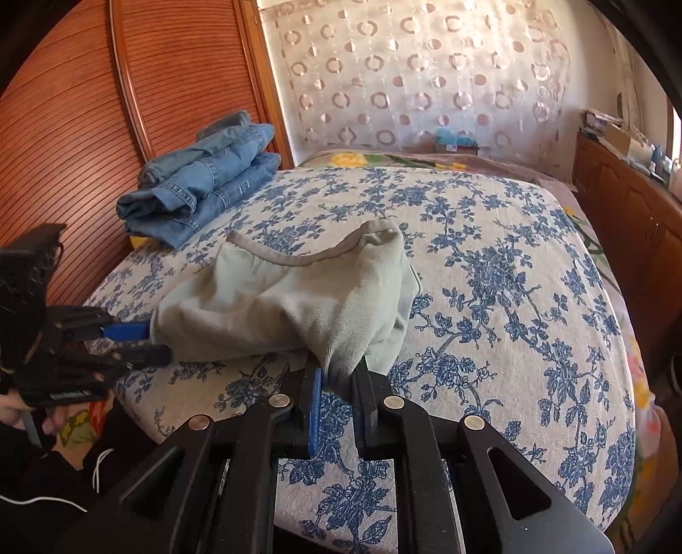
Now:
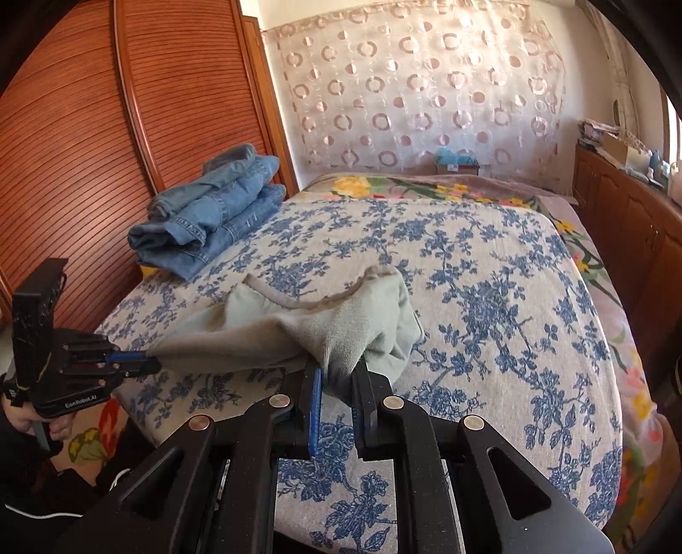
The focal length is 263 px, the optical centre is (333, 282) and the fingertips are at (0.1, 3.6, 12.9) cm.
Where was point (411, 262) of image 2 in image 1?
[411, 225]
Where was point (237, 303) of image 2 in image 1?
[225, 265]
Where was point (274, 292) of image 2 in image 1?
[262, 248]
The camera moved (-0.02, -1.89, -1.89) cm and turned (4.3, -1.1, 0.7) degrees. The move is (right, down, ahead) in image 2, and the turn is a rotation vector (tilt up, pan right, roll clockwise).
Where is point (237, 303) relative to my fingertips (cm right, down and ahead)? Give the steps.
In image 1: (225, 265)
Lens distortion: too large to triangulate
Depth by eye: about 24.1 cm
Right of the camera: about -9.3 cm
Down from the camera: about 2.0 cm
Offset = (right, down, depth) - fingertips = (-9.3, 2.0, 24.1) - (0.1, 3.6, 12.9) = (-9.4, -1.6, 11.2) cm
Would the fingertips close on that exact spot? no
